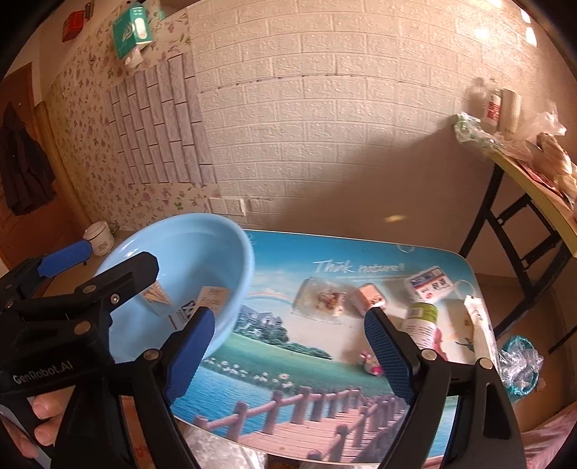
Of the two, the small pink box near (367, 298) and pixel (265, 253), which is closest to the camera? Answer in a sentence.
The closer one is the small pink box near (367, 298).
From where this photo was taken, how far away is pixel (406, 270)? Answer in a sentence.
Pixel (406, 270) sits about 13.2 inches away.
What distance is pixel (372, 321) from the camera at? Tell me briefly.
4.0 inches from the camera.
whether the desk near (274, 347) is farther from the viewer than pixel (122, 205)
Nope.
